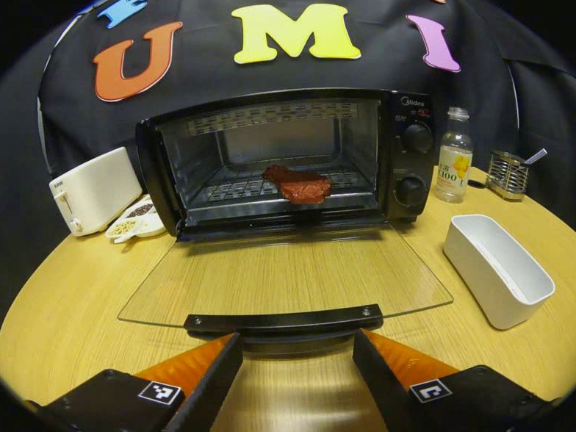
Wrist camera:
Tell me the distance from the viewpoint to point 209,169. 376 mm
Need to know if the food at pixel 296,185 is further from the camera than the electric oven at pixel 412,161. Yep
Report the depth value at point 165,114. 198 mm
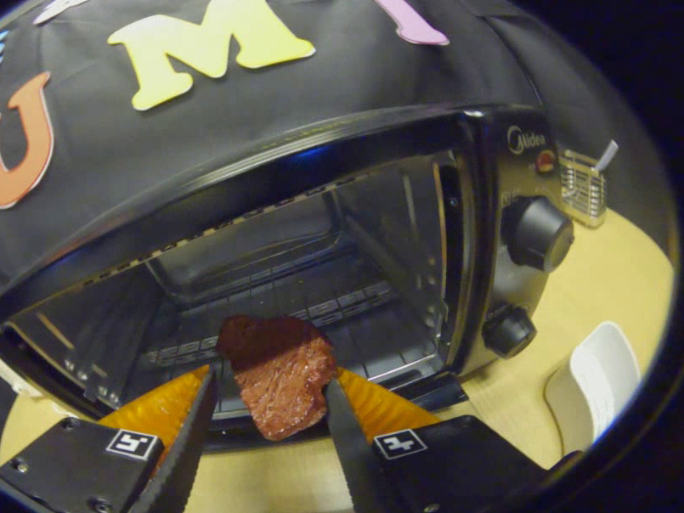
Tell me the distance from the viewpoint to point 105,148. 315 mm
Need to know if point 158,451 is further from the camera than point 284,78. Nope
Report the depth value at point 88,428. 40 mm
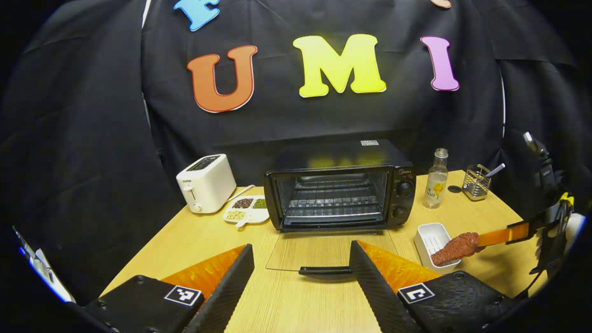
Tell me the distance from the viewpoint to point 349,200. 502 mm
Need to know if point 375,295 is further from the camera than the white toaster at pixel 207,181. Nope
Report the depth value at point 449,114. 621 mm
